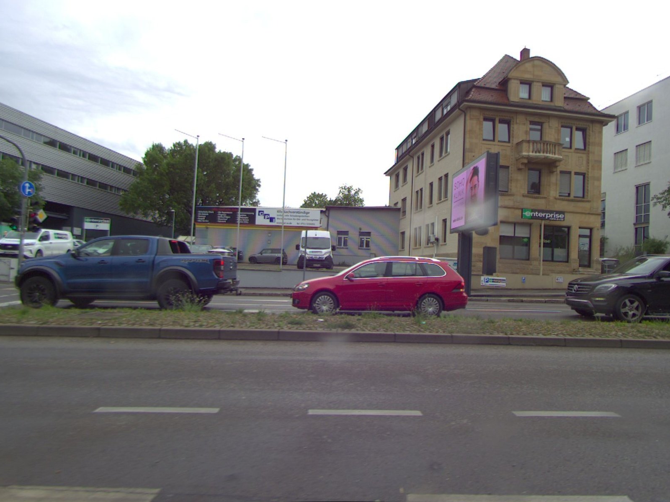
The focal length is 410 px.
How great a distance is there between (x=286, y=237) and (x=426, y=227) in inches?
528

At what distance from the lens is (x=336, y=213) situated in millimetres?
43687

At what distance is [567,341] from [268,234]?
112 feet

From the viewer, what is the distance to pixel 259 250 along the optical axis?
37.4 m

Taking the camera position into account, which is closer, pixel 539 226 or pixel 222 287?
pixel 222 287

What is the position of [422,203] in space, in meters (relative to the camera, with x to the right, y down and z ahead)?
(7.47, -3.89, 34.99)

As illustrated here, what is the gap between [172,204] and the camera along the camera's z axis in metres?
57.9

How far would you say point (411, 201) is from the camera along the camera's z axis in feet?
125

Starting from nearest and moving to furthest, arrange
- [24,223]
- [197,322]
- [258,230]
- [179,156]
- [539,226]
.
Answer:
[197,322] → [24,223] → [539,226] → [258,230] → [179,156]

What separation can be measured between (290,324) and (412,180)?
1291 inches

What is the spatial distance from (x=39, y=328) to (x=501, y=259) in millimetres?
26109

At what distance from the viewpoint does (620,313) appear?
10.1 metres

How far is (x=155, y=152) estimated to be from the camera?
6035cm

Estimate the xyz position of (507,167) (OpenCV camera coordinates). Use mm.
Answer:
(11680, -5412, 27775)

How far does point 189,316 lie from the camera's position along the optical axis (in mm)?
7989

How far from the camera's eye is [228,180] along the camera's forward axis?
6200 cm

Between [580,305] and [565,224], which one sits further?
[565,224]

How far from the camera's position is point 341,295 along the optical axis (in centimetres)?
996

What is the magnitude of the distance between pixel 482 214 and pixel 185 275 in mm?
12197

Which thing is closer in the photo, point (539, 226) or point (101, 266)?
point (101, 266)

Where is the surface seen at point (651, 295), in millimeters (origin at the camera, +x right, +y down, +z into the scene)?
(7927, 1085, 10183)

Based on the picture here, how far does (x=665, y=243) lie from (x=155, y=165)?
60402 mm

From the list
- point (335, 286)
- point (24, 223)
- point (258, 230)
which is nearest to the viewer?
point (335, 286)
